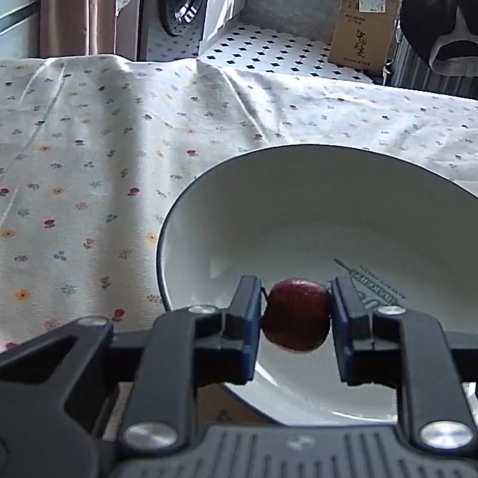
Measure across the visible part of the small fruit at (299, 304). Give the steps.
True span ~ 1.9 cm
Edge pixels: (290, 351), (305, 279)
Span in pixels = sqrt((305 - 290)**2 + (351 - 279)**2) = 74 px
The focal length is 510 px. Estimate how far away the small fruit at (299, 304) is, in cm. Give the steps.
Depth = focal length * true span / span in pixels = 510 * 1.9 / 74 = 13.1 cm
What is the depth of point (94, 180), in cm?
30.3
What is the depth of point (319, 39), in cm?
270.7
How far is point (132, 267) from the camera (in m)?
0.24
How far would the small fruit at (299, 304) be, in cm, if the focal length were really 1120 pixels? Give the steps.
Depth = focal length * true span / span in pixels = 1120 * 1.9 / 74 = 28.8 cm
